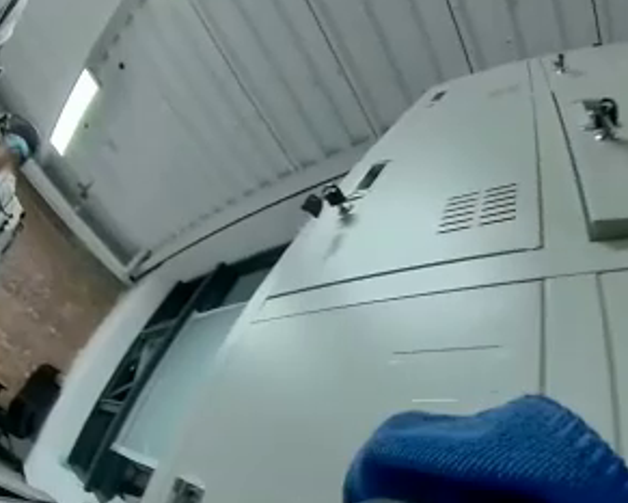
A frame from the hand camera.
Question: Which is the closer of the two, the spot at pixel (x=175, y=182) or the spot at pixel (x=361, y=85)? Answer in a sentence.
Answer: Measured from the camera, the closer of the spot at pixel (x=175, y=182) and the spot at pixel (x=361, y=85) is the spot at pixel (x=361, y=85).

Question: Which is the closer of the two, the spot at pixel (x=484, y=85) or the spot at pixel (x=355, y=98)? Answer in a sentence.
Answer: Measured from the camera, the closer of the spot at pixel (x=484, y=85) and the spot at pixel (x=355, y=98) is the spot at pixel (x=484, y=85).

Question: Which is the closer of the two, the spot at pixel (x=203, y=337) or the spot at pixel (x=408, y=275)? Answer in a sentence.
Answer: Measured from the camera, the closer of the spot at pixel (x=203, y=337) and the spot at pixel (x=408, y=275) is the spot at pixel (x=408, y=275).

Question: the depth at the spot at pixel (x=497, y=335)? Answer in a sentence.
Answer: The picture puts the spot at pixel (x=497, y=335) at a depth of 0.15 m.

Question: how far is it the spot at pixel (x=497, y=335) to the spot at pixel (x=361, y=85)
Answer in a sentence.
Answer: The real-world distance between the spot at pixel (x=497, y=335) and the spot at pixel (x=361, y=85) is approximately 2.35 m.

